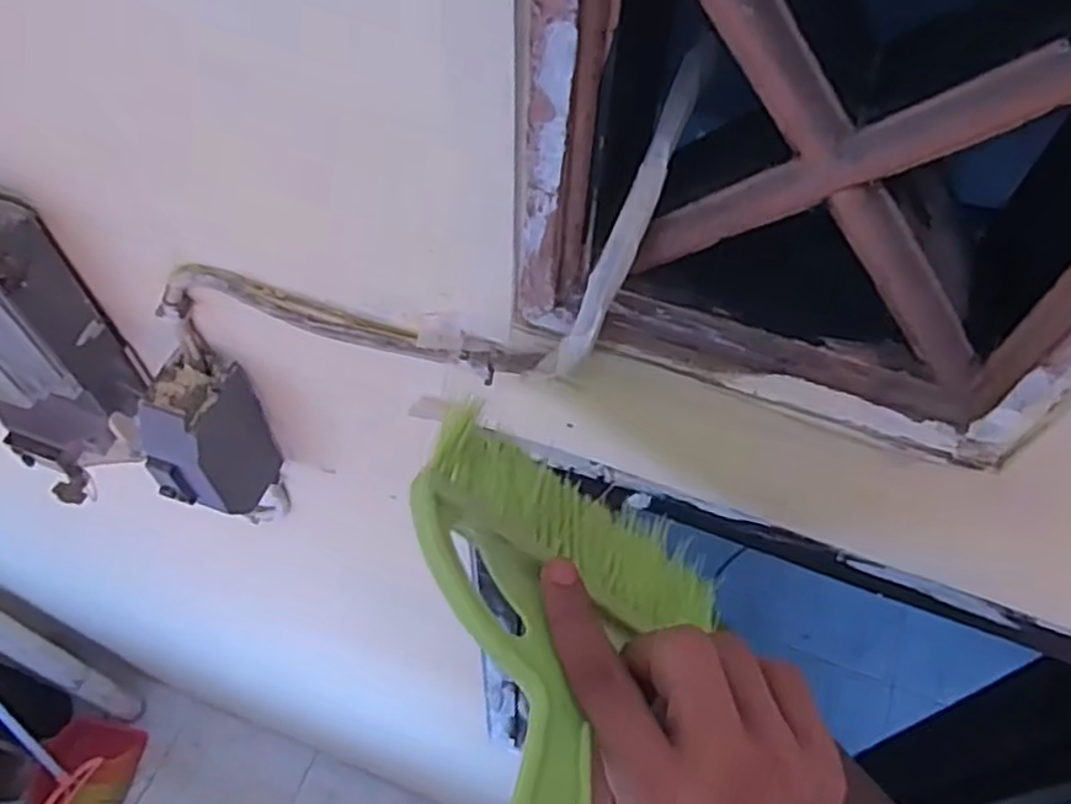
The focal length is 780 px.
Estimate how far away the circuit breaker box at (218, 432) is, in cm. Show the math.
Endpoints: (216, 353), (216, 511)
True span: about 10.3 cm
Apparent span = 511 - 353 = 158 px
Distance from the camera = focal length * true span / apparent span = 780 * 10.3 / 158 = 50.8 cm
